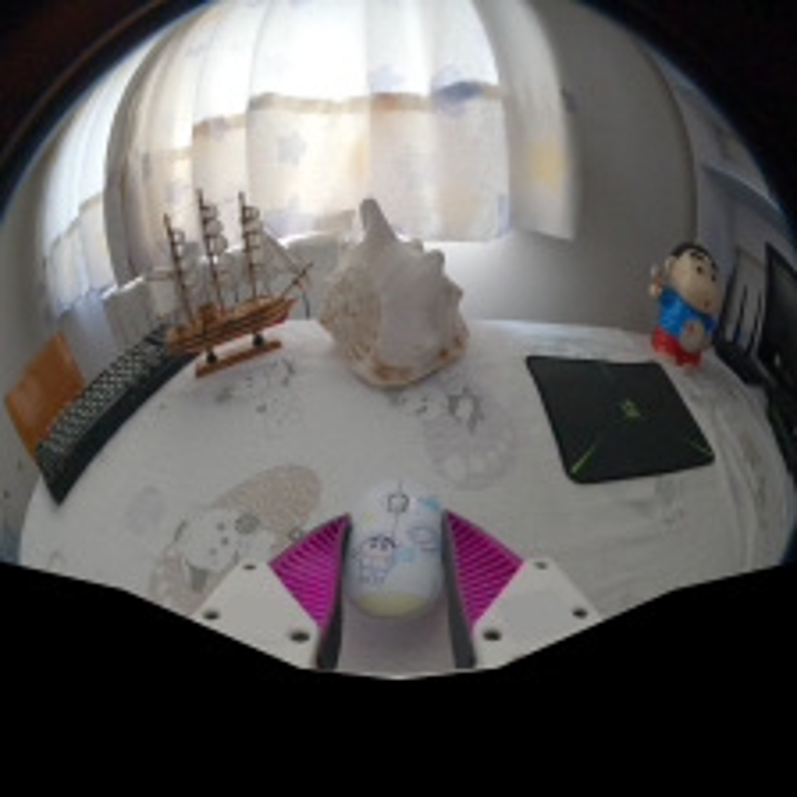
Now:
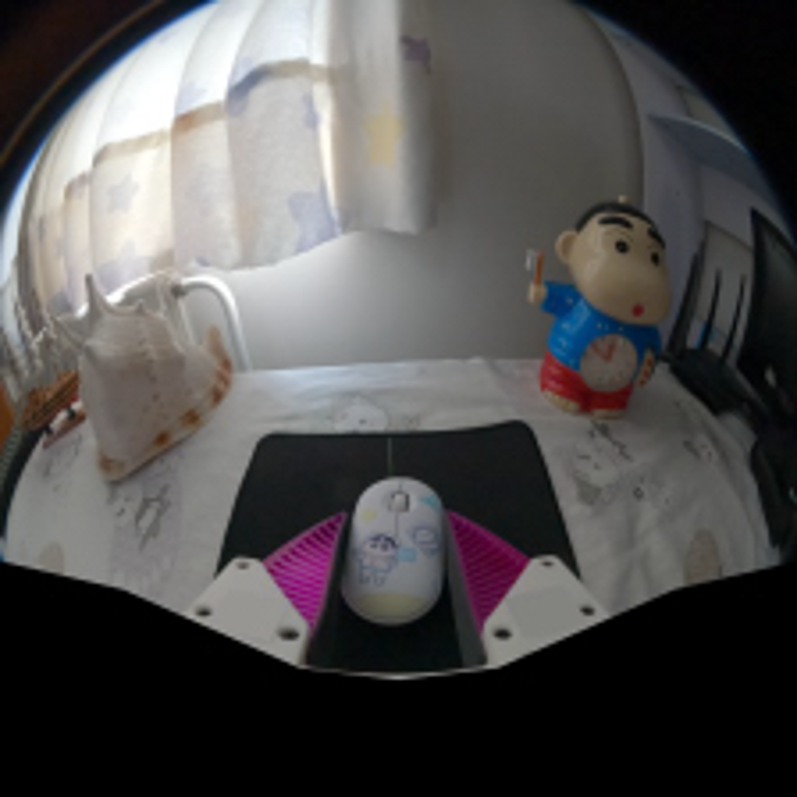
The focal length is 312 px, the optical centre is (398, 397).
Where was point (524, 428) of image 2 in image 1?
[657, 367]
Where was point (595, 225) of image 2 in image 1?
[686, 256]
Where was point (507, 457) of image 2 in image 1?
[655, 378]
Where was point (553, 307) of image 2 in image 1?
[663, 299]
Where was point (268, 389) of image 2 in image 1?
[503, 331]
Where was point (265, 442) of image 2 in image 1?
[530, 361]
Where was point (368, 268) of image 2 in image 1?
[517, 258]
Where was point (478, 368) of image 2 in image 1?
[620, 333]
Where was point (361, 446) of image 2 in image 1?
[589, 365]
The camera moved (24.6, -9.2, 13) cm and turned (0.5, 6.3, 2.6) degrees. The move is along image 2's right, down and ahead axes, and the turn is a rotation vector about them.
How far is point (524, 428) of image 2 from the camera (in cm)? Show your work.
In image 1: (657, 367)
Lens distortion: too large to triangulate
Depth by eye ≈ 27.2 cm
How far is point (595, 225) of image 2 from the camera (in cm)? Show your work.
In image 1: (686, 256)
Lens distortion: too large to triangulate
Depth by eye ≈ 19.7 cm
